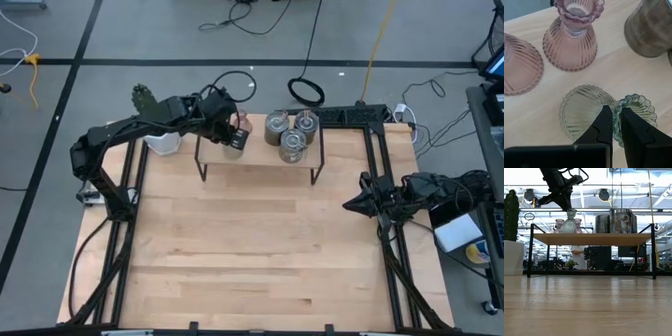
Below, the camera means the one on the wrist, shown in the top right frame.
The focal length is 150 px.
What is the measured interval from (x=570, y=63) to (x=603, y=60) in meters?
0.050

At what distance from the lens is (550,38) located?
166mm

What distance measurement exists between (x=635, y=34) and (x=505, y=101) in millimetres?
176

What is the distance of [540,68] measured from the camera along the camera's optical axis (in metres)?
0.178

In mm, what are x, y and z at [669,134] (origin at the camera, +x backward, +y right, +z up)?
(-360, 203, -127)

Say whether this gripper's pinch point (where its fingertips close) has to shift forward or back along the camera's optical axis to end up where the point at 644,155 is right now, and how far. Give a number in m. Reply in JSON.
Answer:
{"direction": "back", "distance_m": 0.052}

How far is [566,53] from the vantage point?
168mm

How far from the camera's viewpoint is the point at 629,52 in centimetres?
21.3

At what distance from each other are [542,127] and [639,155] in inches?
5.56

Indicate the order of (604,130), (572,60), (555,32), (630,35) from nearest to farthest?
(604,130), (555,32), (572,60), (630,35)

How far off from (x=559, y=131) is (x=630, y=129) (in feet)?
0.416

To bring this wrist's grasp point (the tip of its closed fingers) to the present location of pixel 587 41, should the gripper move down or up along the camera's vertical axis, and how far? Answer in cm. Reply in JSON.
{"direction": "up", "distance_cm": 6.6}

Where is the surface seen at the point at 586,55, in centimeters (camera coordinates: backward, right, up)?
(-17.9, -0.1, 3.3)

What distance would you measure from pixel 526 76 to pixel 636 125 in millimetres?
129

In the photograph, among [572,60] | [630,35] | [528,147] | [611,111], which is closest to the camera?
[528,147]

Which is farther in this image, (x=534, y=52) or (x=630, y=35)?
(x=630, y=35)

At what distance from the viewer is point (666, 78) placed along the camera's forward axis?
0.713ft

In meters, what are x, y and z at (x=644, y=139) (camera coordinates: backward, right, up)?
(-0.060, 0.023, -0.023)

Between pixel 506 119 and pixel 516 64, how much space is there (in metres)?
0.069

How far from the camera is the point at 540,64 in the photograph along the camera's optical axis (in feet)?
0.588

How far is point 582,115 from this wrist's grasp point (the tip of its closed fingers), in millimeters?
59

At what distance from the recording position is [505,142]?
171mm

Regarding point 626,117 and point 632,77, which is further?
point 632,77

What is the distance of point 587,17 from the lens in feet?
0.374

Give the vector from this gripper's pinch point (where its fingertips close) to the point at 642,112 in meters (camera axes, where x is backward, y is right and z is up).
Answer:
(-0.005, 0.022, -0.001)

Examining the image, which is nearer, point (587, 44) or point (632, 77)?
point (587, 44)

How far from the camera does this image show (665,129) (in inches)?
14.20
